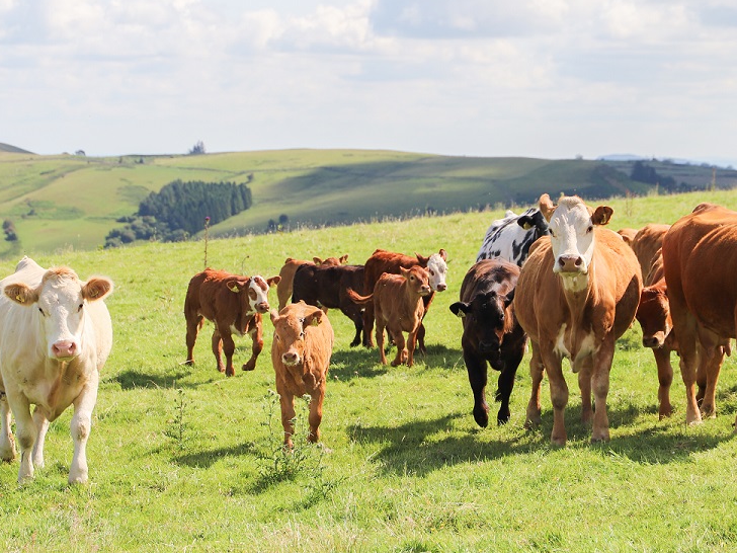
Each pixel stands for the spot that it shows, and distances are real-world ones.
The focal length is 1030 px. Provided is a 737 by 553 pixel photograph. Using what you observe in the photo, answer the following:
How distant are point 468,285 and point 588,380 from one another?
2550 mm

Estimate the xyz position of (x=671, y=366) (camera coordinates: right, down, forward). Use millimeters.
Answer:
(4029, 1190, 13868)

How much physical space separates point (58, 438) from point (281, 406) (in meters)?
3.27

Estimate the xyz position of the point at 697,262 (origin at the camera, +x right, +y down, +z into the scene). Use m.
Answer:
(3.88, -0.16, 12.30)

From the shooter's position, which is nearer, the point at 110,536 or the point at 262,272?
the point at 110,536

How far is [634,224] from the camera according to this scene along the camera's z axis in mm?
28358

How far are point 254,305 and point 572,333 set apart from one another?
5987 millimetres

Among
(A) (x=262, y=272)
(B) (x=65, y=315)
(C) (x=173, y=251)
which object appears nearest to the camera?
(B) (x=65, y=315)

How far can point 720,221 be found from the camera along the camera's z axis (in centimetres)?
1294

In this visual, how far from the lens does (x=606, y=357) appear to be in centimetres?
1158

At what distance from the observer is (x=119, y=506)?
10110mm

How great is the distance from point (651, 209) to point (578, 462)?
22114mm

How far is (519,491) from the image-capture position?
31.5ft

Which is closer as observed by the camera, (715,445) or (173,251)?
(715,445)

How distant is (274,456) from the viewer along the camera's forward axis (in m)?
11.3

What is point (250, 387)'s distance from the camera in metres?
15.8

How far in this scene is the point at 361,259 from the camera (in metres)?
26.9

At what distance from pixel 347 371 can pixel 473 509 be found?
7696 millimetres

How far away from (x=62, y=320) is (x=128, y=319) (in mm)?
11669

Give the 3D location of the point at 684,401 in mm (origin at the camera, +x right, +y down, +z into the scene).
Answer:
(4069, 1608, 13440)

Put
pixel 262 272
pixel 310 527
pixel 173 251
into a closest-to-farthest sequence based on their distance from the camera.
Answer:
1. pixel 310 527
2. pixel 262 272
3. pixel 173 251

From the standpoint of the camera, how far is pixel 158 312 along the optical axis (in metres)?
23.0

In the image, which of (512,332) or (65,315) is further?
(512,332)
